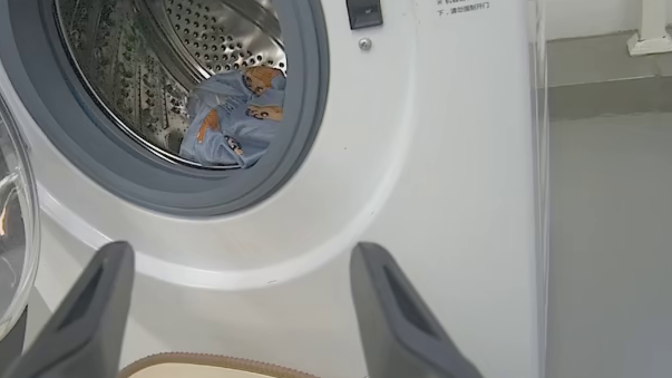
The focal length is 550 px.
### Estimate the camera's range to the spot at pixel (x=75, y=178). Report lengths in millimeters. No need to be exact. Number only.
509

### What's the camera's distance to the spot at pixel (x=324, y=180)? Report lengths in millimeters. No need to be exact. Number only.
433

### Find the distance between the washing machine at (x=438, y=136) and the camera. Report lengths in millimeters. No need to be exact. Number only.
366

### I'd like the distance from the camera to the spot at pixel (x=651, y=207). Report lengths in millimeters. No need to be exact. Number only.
846

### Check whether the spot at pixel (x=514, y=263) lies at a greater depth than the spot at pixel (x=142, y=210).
nope

